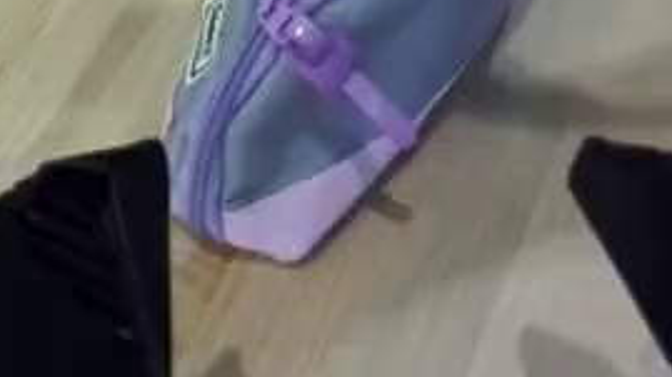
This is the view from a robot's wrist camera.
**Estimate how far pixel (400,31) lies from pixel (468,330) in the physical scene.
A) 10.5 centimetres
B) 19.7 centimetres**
A) 10.5 centimetres

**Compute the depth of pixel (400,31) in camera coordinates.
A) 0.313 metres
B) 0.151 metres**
A) 0.313 metres

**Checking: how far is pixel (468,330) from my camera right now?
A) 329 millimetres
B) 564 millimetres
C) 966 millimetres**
A) 329 millimetres

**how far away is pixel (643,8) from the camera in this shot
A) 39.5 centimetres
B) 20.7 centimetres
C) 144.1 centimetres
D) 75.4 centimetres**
A) 39.5 centimetres

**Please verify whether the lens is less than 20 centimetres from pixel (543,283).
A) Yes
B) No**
B) No

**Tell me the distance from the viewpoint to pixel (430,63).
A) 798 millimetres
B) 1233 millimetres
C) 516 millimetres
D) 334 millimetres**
D) 334 millimetres

